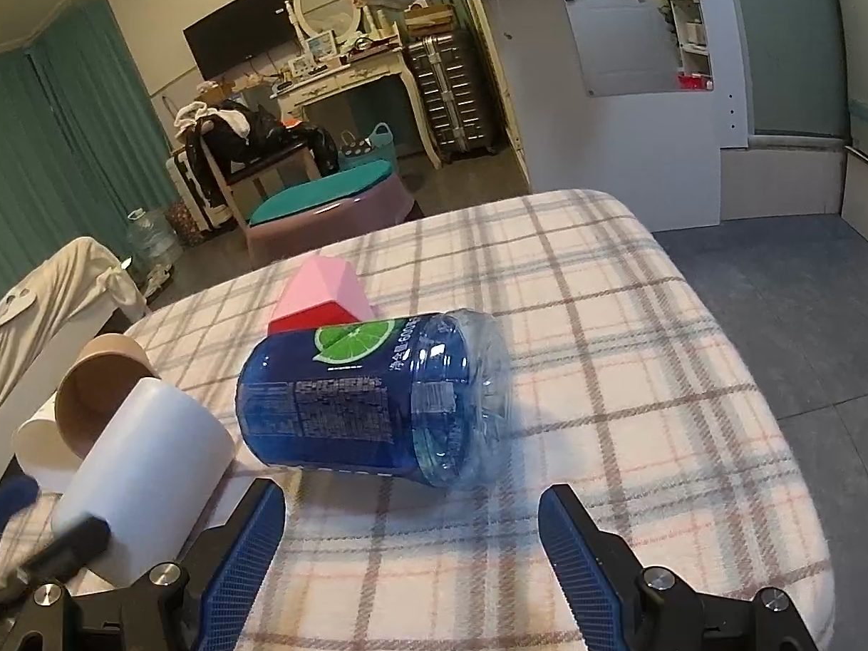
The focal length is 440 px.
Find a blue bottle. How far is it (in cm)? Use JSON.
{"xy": [407, 396], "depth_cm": 14.4}
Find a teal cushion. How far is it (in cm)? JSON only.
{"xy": [304, 197], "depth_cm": 77.8}
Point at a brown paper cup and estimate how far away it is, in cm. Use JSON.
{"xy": [106, 371], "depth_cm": 25.0}
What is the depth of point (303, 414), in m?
0.17
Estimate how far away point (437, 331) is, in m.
0.15
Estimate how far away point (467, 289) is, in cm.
28.7
